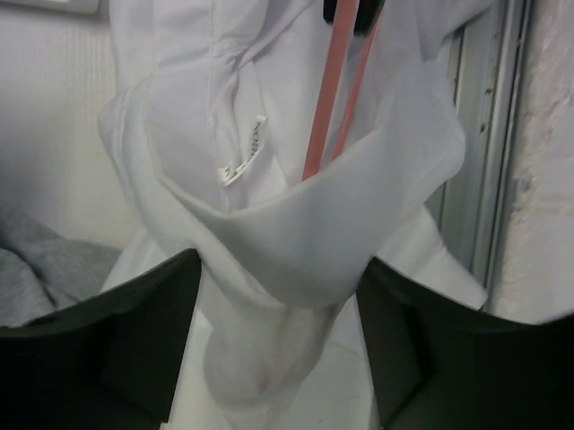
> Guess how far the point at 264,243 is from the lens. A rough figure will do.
105 millimetres.
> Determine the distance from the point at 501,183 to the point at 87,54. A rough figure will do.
312 millimetres.
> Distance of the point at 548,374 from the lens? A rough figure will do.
42 millimetres.
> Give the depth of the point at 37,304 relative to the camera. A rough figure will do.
236 millimetres.
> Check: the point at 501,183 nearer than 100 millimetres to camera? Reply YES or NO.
NO.
